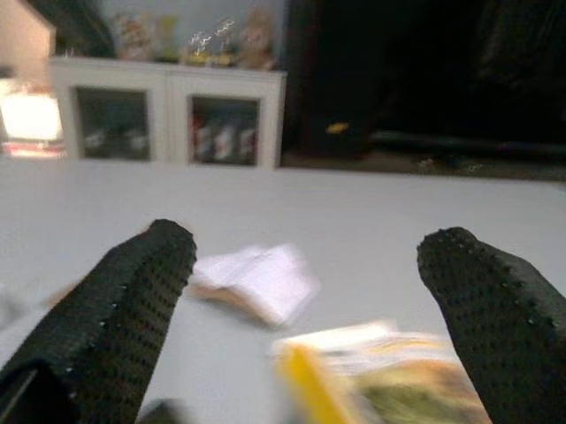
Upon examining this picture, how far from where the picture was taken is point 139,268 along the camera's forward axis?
0.07 meters

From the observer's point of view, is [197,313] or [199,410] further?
[197,313]

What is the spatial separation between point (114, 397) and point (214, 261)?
0.32 meters

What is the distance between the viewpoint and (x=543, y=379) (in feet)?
0.20

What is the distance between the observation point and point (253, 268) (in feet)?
1.14

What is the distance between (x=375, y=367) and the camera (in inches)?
8.84

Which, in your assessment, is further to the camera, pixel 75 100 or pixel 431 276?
pixel 75 100

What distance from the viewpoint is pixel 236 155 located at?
47.01 inches

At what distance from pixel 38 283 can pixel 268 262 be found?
0.708 feet

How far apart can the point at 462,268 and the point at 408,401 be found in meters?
0.15

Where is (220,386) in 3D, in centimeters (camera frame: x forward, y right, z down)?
(24.3, -4.2, 12.2)

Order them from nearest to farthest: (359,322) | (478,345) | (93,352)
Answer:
(93,352), (478,345), (359,322)

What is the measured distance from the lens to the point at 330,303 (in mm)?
338

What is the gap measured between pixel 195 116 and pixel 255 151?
8.53 inches

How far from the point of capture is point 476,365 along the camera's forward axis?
80 mm

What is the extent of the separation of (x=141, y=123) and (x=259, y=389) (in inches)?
40.84

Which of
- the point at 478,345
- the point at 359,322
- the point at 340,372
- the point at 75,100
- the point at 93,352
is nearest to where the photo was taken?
the point at 93,352

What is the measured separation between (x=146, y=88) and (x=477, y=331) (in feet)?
3.73

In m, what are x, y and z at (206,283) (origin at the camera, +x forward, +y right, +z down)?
(0.343, -0.073, 0.072)

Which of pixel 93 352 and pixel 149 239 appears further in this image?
pixel 149 239

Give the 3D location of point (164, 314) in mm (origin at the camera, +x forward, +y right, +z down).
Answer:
(82, -27, 25)

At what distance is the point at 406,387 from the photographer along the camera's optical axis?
209 mm

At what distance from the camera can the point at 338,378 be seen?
0.22 metres
